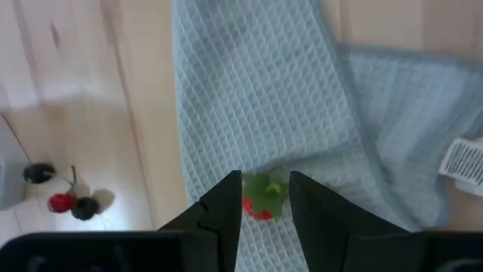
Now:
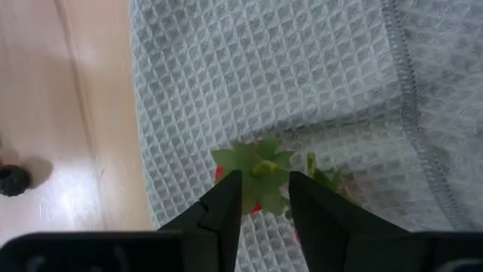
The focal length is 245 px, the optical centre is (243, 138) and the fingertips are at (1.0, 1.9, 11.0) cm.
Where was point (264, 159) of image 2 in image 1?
[273, 182]
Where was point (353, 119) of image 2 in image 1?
[330, 152]
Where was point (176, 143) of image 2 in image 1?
[210, 175]
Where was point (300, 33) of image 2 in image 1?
[290, 97]
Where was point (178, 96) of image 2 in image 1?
[210, 142]
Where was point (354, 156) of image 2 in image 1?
[332, 177]
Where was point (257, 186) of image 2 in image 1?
[269, 202]
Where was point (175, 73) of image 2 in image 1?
[207, 127]
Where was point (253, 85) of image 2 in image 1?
[262, 132]
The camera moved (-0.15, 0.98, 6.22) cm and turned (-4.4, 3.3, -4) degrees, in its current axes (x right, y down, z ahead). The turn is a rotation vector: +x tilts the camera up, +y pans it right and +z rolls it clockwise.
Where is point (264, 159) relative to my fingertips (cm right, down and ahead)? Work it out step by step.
Match in image 1: (273, 182)
Lens distortion: small
Without the rotation = (273, 182) rotated by (4.4, -3.3, 4) degrees = (256, 164)
Parallax in x = 256 - 264 = -8 px, too small to triangulate
Depth: about 13.3 cm
Right of the camera = (x - centre x) * depth / focal length = (264 - 243) * 13.3 / 245 = 1.1 cm
Down from the camera = (y - centre y) * depth / focal length = (159 - 138) * 13.3 / 245 = 1.1 cm
From the fingertips = (right, down, depth) - fingertips = (1.1, 1.1, 13.3) - (1.0, 1.9, 11.0) = (0.1, -0.8, 2.3) cm
Would the fingertips close on that exact spot? no
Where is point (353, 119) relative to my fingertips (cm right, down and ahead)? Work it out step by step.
Match in image 1: (330, 152)
Lens distortion: small
Without the rotation = (330, 152) rotated by (4.4, -3.3, 4) degrees = (314, 139)
Parallax in x = 314 - 353 = -39 px
Pixels from centre = 314 - 243 = 71 px
Depth = (focal length * move right - pixels from centre * move ahead) / parallax = (245 * (-0.15) - 71 * 6.22) / (-39) = (-36.75 - 441.62) / (-39) = -478.37 / (-39) = 12.3 cm
Right of the camera = (x - centre x) * depth / focal length = (353 - 243) * 12.3 / 245 = 5.5 cm
Down from the camera = (y - centre y) * depth / focal length = (119 - 138) * 12.3 / 245 = -1.0 cm
From the fingertips = (right, down, depth) - fingertips = (5.5, -1.0, 12.3) - (1.0, 1.9, 11.0) = (4.5, -2.9, 1.3) cm
Would the fingertips close on that exact spot? no
